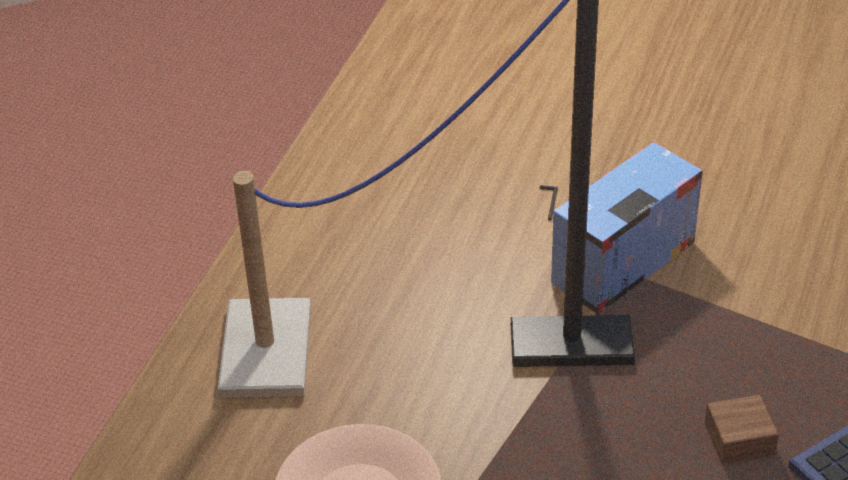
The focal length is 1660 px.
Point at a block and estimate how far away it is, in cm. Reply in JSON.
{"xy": [741, 429], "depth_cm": 144.5}
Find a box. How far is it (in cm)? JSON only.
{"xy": [631, 224], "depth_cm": 155.0}
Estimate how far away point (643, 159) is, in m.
1.612
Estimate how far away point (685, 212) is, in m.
1.616
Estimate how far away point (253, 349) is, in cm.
155.1
